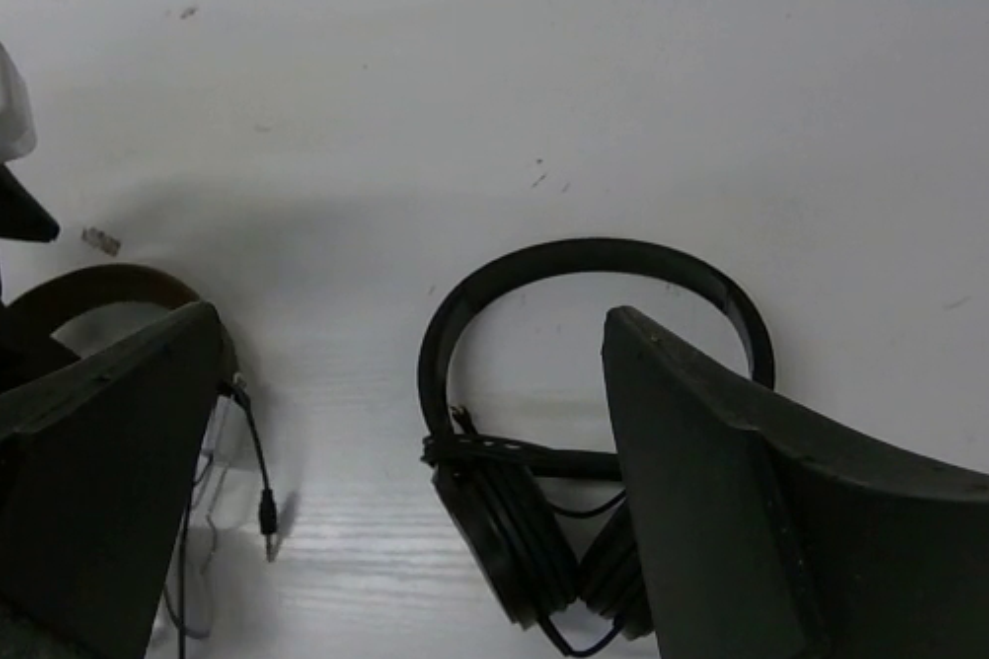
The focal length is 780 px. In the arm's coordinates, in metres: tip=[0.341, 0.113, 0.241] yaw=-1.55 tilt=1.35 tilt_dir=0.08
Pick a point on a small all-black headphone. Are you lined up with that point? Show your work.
Small all-black headphone: at (496, 506)
Where the gripper would land if lowered vertically: (532, 466)
Error right in the picture ≈ -0.014 m
Error up in the picture ≈ -0.014 m
Picture right, in the arm's axes = (cos(yaw), sin(yaw)) = (cos(-1.55), sin(-1.55)) = (0.021, -1.000)
Picture up, in the arm's axes = (-sin(yaw), cos(yaw)) = (1.000, 0.021)
Move = error right × picture right + error up × picture up = -0.014 × (0.021, -1.000) + (-0.014) × (1.000, 0.021) = (-0.014, 0.014) m
Goal = tip + move = (0.341, 0.113) + (-0.014, 0.014) = (0.327, 0.127) m
Distance to move = √((-0.014)² + 0.014²) = 0.01980 m
Lined up (within 0.02 m)? 0.01980 < 0.02, so yes
